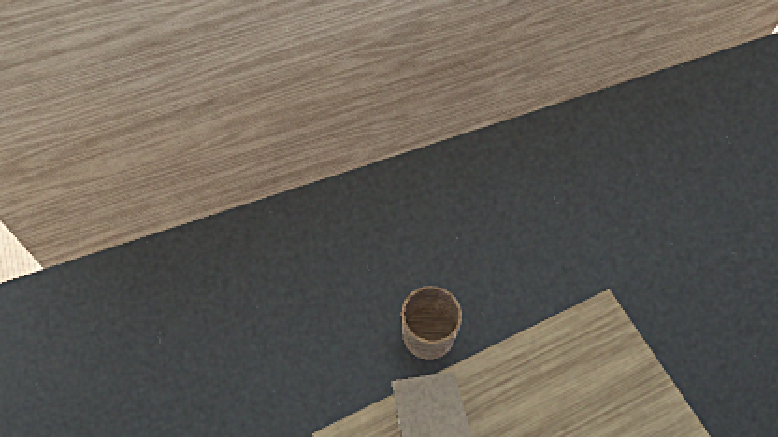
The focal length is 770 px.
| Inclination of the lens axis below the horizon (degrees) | 62 |
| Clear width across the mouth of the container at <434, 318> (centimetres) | 5 |
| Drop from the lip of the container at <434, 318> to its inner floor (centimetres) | 5 |
